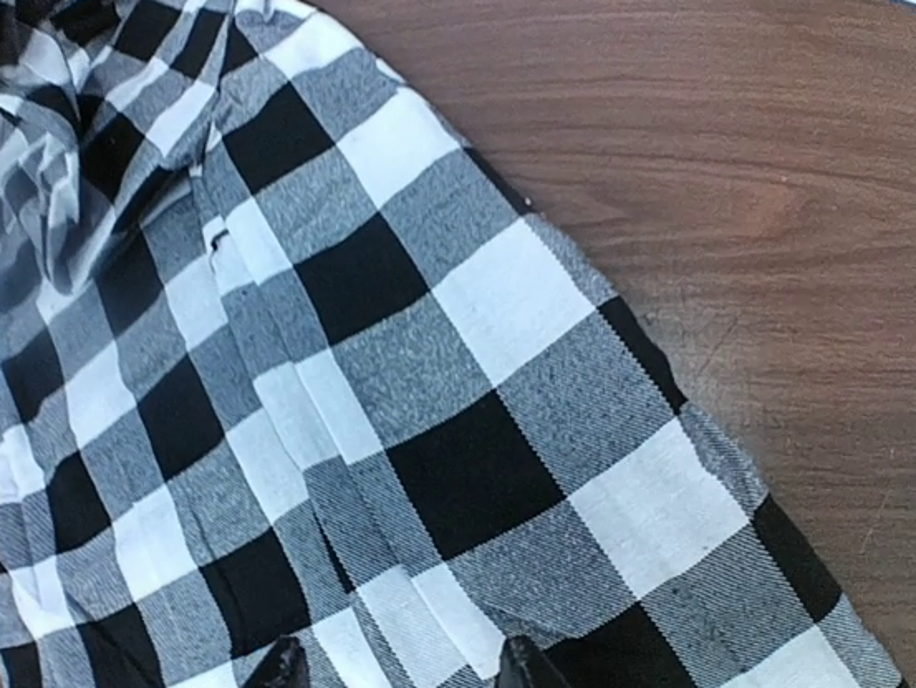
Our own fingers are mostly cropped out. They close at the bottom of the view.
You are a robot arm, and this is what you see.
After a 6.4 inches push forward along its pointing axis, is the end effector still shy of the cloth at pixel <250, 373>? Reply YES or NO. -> NO
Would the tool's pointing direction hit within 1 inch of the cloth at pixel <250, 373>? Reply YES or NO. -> NO
